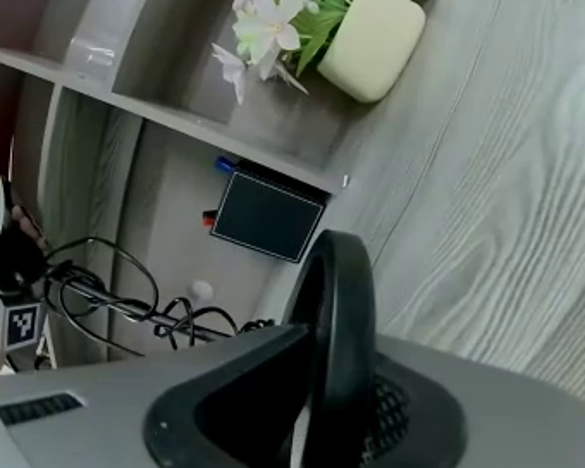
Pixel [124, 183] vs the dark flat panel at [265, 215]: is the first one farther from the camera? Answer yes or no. Yes
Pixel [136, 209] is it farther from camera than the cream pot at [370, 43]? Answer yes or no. Yes
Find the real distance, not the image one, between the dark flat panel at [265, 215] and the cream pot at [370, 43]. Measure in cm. Somewhere around 22.2 cm.
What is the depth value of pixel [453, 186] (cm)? It's 12.0 cm away.
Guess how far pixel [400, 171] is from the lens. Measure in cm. Roughly 17.5 cm.
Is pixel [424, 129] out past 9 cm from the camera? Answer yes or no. Yes
